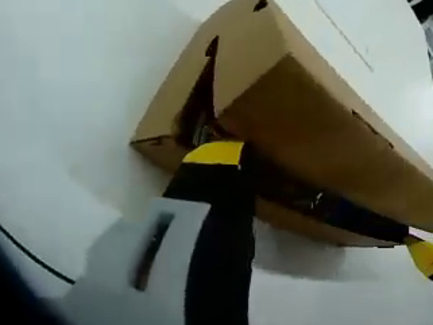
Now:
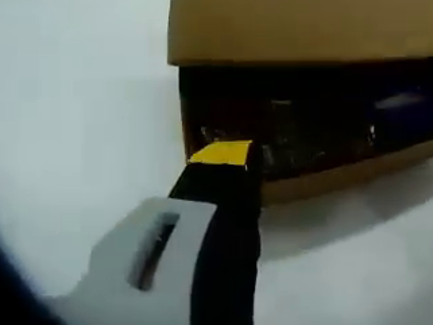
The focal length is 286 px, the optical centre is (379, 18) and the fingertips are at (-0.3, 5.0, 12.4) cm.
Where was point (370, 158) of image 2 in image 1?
[301, 214]
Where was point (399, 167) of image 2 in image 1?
[305, 234]
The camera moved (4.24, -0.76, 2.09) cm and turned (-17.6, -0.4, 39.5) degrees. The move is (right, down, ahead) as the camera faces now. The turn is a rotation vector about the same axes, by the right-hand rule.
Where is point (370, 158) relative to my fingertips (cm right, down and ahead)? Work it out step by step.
Match in image 1: (301, 214)
Lens distortion: too large to triangulate
Depth ~ 18.5 cm
Right of the camera ~ -0.7 cm
Down from the camera ~ 9.9 cm
Offset = (right, down, depth) - fingertips = (-0.7, 9.9, 18.5) - (-0.3, 5.0, 12.4) = (-0.4, 4.9, 6.1) cm
Between the fingers? no
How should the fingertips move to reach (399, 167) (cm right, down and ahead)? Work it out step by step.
Match in image 1: (305, 234)
Lens distortion: too large to triangulate
Depth ~ 27.4 cm
Right of the camera ~ 2.2 cm
Down from the camera ~ 16.0 cm
Offset = (right, down, depth) - fingertips = (2.2, 16.0, 27.4) - (-0.3, 5.0, 12.4) = (2.5, 11.0, 15.0) cm
Between the fingers? no
